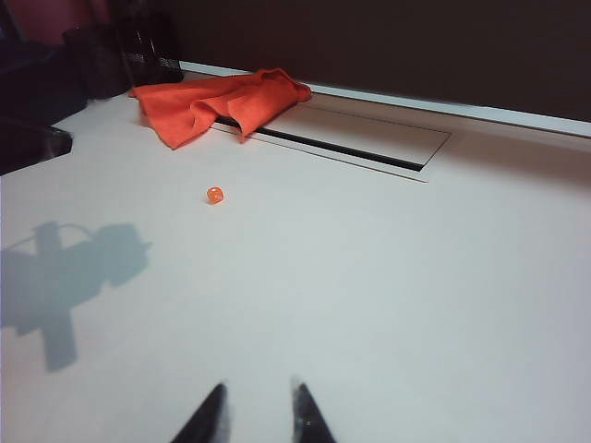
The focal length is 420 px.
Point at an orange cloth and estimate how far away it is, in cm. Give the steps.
Position in the image: (181, 111)
Edges: (147, 118), (309, 96)
Size in the image = sqrt((309 - 147)**2 + (118 - 96)**2) = 163 px
Physical size ~ 22.5 cm
Distance = focal length * physical size / size in the image = 420 * 22.5 / 163 = 58.0 cm
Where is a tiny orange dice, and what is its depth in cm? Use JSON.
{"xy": [214, 193], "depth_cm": 41.4}
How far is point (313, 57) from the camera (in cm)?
57.7
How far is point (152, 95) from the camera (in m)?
0.575
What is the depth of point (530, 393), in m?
0.239
